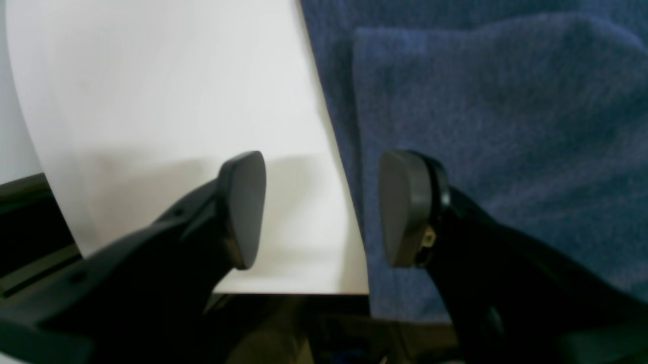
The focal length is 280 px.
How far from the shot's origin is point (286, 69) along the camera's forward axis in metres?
0.16

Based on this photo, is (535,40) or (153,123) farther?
(153,123)

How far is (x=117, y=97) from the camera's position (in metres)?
0.21

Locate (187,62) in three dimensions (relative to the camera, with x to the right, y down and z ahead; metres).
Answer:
(-0.093, -0.080, 0.179)

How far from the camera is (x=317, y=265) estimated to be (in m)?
0.20

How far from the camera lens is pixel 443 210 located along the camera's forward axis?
0.252ft

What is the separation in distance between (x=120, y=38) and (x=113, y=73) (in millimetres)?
27

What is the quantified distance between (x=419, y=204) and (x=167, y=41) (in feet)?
0.63

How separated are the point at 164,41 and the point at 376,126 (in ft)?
0.49

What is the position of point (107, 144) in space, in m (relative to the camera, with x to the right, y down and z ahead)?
(-0.183, -0.033, 0.224)

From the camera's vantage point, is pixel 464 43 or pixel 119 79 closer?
pixel 464 43

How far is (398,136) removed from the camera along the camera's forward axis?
6.14 inches

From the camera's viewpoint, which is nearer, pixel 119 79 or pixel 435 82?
pixel 435 82

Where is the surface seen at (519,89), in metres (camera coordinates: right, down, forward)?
(0.092, -0.047, 0.133)

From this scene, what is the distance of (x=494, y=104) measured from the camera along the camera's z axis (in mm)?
138

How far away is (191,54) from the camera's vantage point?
0.578 ft

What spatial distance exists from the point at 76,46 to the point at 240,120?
144mm

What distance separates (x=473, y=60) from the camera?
0.13m

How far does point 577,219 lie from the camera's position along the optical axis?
146 mm

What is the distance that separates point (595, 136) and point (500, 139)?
41 mm
